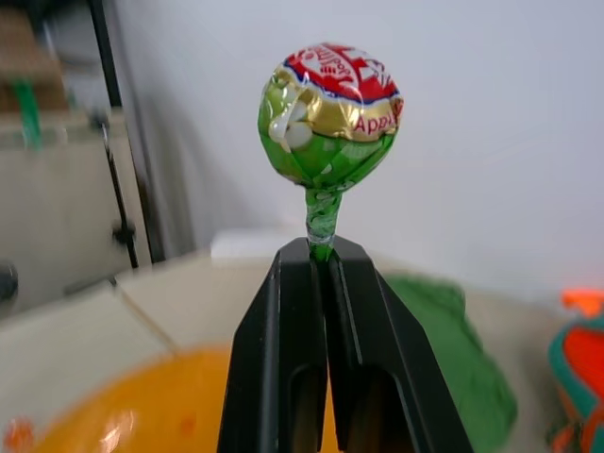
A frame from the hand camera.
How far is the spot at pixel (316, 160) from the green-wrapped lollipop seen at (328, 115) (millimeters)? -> 9 millimeters
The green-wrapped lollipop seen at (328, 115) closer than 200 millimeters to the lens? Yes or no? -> yes
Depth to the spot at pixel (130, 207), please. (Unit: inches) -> 40.1 inches
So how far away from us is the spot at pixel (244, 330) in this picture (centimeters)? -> 6.5 centimeters
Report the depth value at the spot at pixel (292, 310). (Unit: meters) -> 0.065 meters
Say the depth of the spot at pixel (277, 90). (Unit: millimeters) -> 78 millimeters
